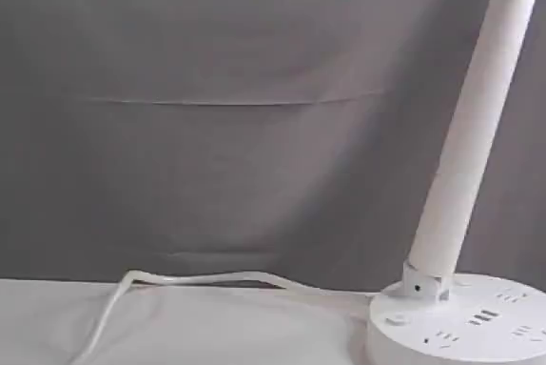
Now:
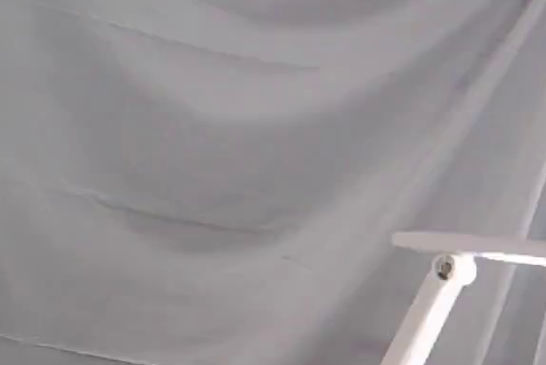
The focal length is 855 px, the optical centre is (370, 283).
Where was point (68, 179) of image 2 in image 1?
out of view
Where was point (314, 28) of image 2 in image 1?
out of view
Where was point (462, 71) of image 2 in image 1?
out of view
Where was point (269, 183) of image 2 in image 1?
out of view
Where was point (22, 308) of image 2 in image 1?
[121, 68]
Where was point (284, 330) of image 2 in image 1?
[383, 41]
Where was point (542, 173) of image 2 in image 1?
out of view
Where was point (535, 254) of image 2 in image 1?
out of view
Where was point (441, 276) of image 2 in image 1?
out of view
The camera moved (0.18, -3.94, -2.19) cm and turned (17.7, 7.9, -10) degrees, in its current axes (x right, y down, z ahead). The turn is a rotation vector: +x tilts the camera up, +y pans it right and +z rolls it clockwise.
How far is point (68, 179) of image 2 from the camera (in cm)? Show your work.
Match in image 1: out of view, so can't triangulate
Depth by eye: about 142.6 cm
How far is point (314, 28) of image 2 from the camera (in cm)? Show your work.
Match in image 1: out of view, so can't triangulate
Depth by eye: about 145.0 cm
